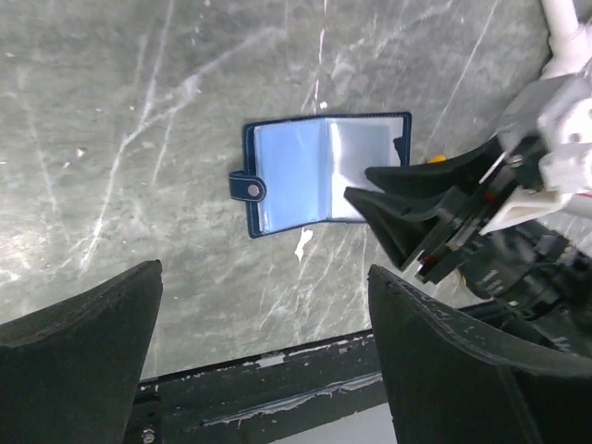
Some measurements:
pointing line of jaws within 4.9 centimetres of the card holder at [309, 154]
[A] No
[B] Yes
A
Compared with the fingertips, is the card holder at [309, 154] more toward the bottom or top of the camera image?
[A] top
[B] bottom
A
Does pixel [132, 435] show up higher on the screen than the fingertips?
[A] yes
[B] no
B
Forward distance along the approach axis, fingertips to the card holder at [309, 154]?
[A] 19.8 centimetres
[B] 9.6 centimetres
A
